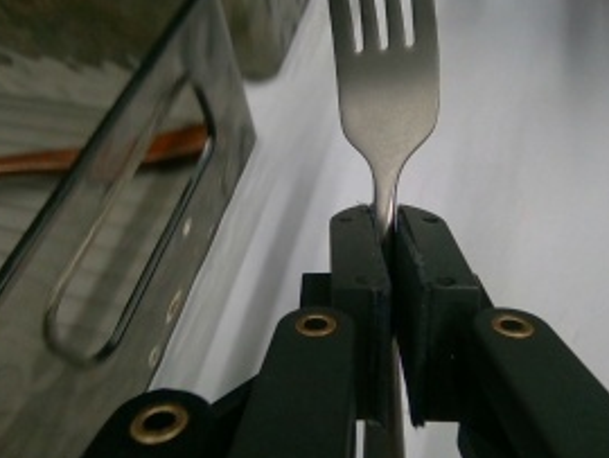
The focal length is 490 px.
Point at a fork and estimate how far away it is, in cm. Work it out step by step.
Location: (389, 75)
Edge pixels: (338, 96), (439, 86)
Span in pixels = sqrt((439 - 338)^2 + (96 - 86)^2) = 101 px
Physical span: about 2.1 cm
Distance from the camera = focal length * physical span / span in pixels = 490 * 2.1 / 101 = 10.2 cm
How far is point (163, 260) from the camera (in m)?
0.147
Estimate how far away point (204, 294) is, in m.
0.171
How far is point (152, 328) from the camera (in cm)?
14.8
